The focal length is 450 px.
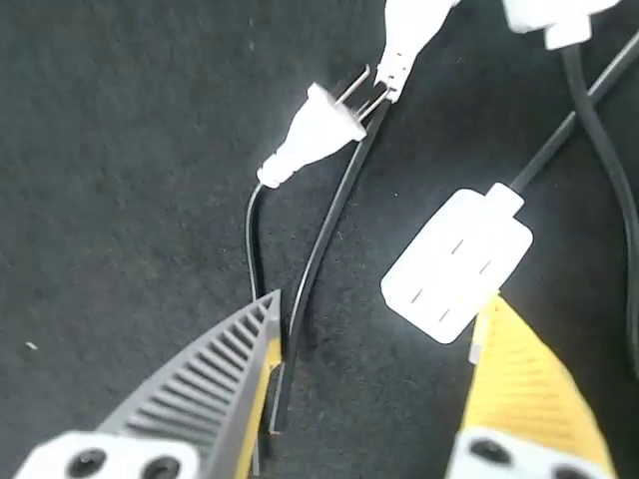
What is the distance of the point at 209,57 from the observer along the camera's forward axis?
0.162 meters

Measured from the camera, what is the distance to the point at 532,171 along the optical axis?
0.163 metres

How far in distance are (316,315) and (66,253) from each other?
0.345ft

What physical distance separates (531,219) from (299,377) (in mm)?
111

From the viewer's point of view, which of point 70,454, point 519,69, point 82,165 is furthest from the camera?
point 82,165

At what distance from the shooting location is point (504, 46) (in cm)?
15.4

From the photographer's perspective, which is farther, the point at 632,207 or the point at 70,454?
the point at 632,207

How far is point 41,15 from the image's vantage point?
0.164m

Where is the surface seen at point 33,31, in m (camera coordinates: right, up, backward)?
(-0.100, 0.074, -0.165)

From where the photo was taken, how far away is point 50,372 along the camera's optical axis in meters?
0.203

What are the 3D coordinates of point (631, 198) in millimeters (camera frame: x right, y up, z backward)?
(115, 13, -162)

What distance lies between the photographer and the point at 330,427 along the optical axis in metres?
0.196

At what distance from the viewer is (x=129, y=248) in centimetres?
18.4

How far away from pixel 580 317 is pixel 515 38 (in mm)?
105

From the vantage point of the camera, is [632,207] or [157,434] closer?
[157,434]

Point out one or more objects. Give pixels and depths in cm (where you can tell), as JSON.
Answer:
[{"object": "white outlet socket", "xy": [458, 261]}, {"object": "loose two-prong plug", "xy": [319, 124], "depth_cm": 14.9}]

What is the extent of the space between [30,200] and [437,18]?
166 mm

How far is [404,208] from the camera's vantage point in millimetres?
170
